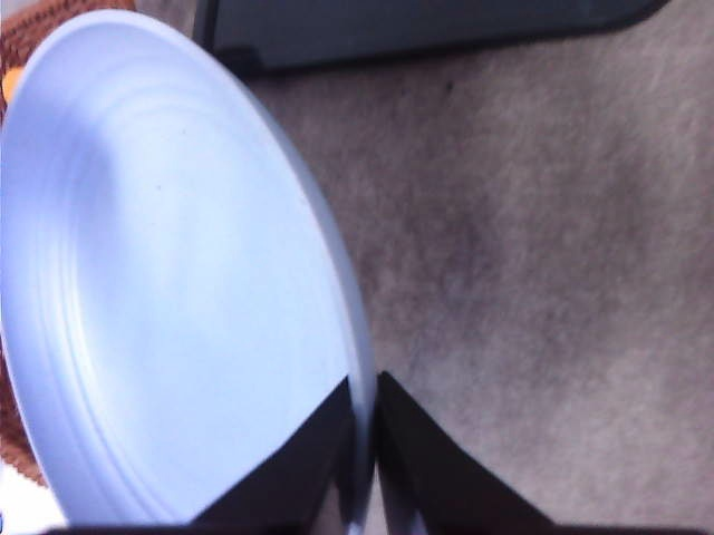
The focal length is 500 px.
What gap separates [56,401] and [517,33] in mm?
237

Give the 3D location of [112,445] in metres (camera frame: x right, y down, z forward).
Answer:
(-0.103, 0.073, 0.206)

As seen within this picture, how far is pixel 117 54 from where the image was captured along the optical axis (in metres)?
0.144

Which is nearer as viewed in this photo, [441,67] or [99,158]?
[99,158]

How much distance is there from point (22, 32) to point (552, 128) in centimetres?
36.0

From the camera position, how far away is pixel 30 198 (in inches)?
7.85

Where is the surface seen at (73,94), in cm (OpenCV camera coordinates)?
(-9.5, -5.6, 16.4)

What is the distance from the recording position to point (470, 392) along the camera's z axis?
201mm

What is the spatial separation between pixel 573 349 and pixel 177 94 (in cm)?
15.4

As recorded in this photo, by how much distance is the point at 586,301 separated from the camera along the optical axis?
179 mm

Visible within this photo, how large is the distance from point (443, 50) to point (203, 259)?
135 millimetres

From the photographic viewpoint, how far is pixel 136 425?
201 millimetres

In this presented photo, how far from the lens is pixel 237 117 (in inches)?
5.16

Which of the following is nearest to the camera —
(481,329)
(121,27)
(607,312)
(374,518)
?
(121,27)

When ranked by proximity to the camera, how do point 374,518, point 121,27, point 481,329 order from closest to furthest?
point 121,27
point 481,329
point 374,518

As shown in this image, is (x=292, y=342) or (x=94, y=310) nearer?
(x=292, y=342)

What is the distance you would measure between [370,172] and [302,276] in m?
0.117

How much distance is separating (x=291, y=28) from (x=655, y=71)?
7.04 inches

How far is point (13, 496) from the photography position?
0.431 metres

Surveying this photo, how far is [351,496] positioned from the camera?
0.096 m

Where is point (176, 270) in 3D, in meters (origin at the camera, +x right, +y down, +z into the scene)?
(-0.066, 0.001, 0.175)

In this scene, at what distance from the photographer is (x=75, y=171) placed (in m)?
0.191

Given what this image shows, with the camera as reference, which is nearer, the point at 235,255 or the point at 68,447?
the point at 235,255
